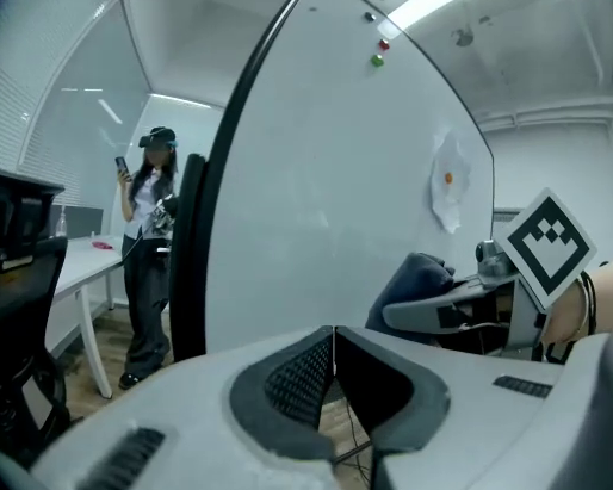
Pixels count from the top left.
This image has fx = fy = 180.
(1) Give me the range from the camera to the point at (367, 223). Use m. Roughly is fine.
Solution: Approximately 0.29 metres.
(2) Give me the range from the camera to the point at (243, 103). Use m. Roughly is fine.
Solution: Approximately 0.19 metres.
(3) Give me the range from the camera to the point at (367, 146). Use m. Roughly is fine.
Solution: Approximately 0.27 metres.
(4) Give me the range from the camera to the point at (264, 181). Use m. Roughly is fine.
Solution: Approximately 0.21 metres.
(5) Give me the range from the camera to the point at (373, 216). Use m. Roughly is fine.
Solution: Approximately 0.29 metres.
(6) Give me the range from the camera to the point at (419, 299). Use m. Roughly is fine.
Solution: Approximately 0.14 metres.
